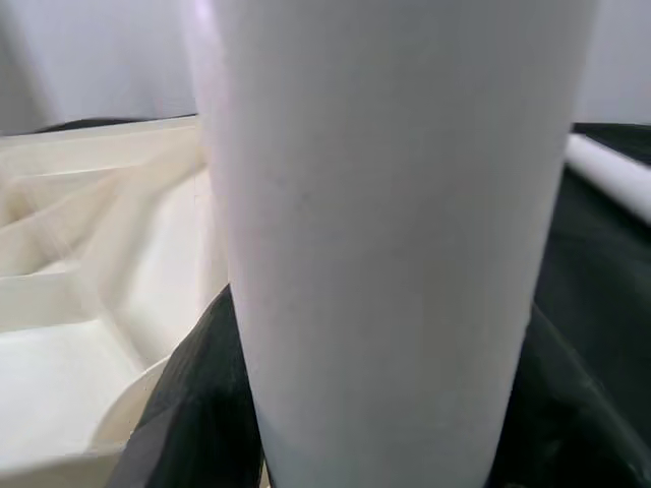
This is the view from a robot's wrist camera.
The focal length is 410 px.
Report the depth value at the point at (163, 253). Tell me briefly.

It's about 31.0 centimetres away.

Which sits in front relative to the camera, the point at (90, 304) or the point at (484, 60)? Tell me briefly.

The point at (484, 60), by the look of it.

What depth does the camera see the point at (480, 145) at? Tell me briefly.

Estimated at 4.8 centimetres.

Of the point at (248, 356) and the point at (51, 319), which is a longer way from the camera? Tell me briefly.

The point at (51, 319) lies farther out.

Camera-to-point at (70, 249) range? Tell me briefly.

Roughly 29.8 centimetres.

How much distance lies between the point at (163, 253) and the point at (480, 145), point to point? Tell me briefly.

Approximately 29.8 centimetres.

